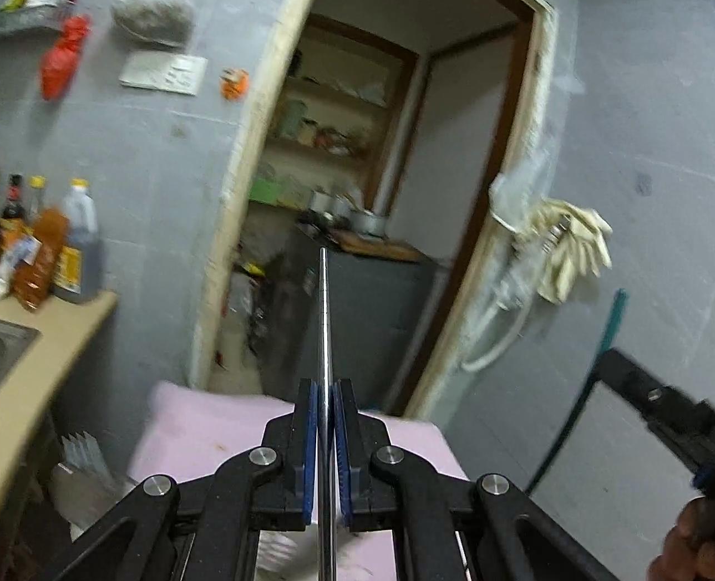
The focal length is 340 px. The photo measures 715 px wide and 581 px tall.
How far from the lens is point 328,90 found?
69.11 inches

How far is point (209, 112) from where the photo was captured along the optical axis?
0.57m

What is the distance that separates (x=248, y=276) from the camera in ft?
5.79

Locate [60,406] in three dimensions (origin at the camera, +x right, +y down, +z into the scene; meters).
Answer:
(-0.807, 0.318, 0.631)

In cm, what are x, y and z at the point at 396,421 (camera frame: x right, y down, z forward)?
(7.1, 22.8, 56.5)

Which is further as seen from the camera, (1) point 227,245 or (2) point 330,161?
(2) point 330,161

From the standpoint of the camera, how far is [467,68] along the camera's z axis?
1352 mm

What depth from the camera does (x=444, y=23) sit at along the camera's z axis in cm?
152.3

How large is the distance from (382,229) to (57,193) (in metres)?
1.26

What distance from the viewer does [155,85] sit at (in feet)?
1.65

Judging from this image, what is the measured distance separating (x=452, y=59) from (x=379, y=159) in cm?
75.7

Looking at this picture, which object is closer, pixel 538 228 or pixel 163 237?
pixel 163 237

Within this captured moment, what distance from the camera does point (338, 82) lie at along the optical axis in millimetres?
1796

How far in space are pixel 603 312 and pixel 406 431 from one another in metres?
0.56

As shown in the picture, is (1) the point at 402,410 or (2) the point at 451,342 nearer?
(2) the point at 451,342

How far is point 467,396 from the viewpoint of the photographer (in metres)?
1.06

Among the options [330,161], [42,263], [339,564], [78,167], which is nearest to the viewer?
[339,564]

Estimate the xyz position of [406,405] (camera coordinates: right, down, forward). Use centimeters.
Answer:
(17.6, 40.0, 114.2)

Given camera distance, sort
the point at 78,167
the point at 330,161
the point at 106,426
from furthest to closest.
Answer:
the point at 330,161 → the point at 106,426 → the point at 78,167

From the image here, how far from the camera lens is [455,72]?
1.44m

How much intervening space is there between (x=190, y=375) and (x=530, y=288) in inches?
35.21

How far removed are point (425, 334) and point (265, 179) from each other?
1.25 metres

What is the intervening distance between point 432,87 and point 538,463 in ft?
6.00
